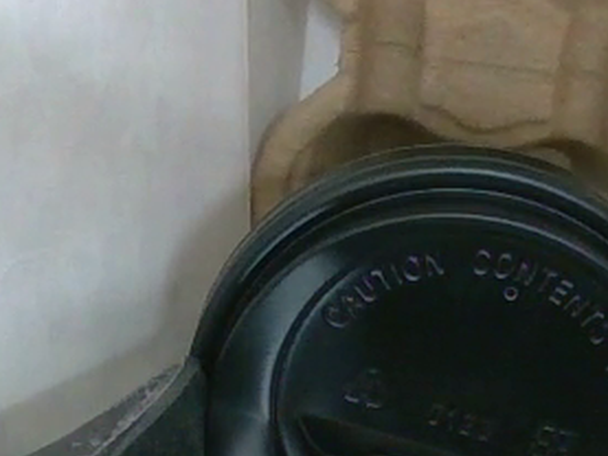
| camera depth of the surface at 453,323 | 5.6 inches. |
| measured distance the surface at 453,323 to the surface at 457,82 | 2.2 inches. |
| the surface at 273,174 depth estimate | 7.6 inches. |
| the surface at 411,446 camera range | 5.7 inches. |
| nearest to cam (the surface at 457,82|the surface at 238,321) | The surface at 238,321. |
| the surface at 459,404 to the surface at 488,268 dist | 0.9 inches. |
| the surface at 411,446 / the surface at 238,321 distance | 1.3 inches. |
